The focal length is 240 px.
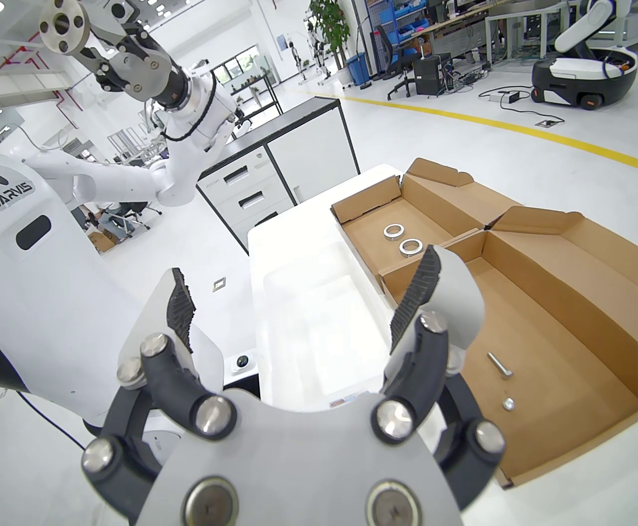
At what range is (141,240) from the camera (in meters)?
3.625

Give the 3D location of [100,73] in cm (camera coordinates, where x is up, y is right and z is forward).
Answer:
(22.2, -25.2, 27.6)

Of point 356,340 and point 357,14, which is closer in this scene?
point 356,340

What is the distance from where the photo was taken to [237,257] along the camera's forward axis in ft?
7.032

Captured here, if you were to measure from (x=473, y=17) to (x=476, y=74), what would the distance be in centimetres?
72.2

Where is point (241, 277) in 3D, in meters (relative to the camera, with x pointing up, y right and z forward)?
(-0.183, -0.522, 1.906)

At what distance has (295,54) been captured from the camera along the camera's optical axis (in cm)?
500.0

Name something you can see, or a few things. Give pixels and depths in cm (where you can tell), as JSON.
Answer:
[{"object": "black office chair", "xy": [397, 58]}, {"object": "black-and-white wheeled machine", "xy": [578, 74]}, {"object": "grey drawer cabinet", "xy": [279, 165], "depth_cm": 109.6}]

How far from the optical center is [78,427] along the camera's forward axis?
4.633 feet

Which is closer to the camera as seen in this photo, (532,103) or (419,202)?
(419,202)

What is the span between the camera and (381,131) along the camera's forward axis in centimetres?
288.6

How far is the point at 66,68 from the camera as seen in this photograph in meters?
4.793

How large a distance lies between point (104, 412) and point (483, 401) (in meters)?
0.594

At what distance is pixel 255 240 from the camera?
899 millimetres

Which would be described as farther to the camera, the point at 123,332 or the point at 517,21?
the point at 517,21

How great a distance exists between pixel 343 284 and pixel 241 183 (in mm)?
775

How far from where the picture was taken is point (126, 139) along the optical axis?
5286 millimetres

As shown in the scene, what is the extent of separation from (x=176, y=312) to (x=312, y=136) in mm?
1110
